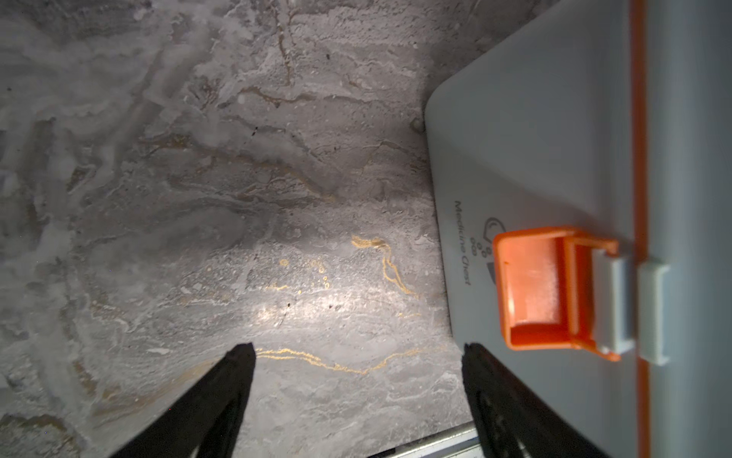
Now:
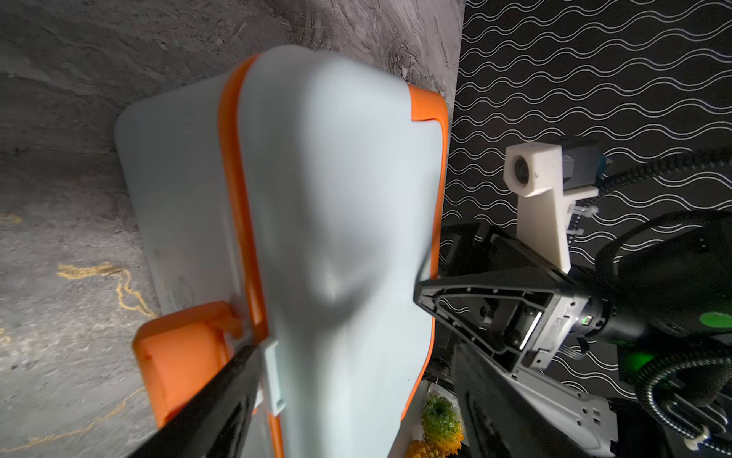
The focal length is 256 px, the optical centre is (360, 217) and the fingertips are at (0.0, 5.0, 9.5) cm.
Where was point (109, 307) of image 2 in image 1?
[378, 275]
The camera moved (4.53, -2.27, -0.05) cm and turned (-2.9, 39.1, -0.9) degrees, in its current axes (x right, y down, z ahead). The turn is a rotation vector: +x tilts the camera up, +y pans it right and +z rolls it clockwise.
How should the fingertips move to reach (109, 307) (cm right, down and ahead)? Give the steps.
Match in image 1: (378, 275)
Lens distortion: small
Without the rotation = (378, 275) rotated by (2.9, -39.1, 0.9) degrees = (180, 271)
Disparity in x = 180 - 109 = 71 px
Pixels from centre = 180 - 360 = -180 px
Depth = (focal length · move right - pixels from centre · move ahead) / disparity = (256 · 4.53 - (-180) · (-0.05)) / 71 = (1159.68 - 9) / 71 = 1150.68 / 71 = 16.2 cm
Right of the camera ≈ -15.8 cm
Down from the camera ≈ 5.4 cm
From the fingertips = (right, down, depth) - fingertips = (-15.8, 5.4, 16.2) - (0.0, 5.0, 9.5) = (-15.8, 0.4, 6.7) cm
Between the fingers? no
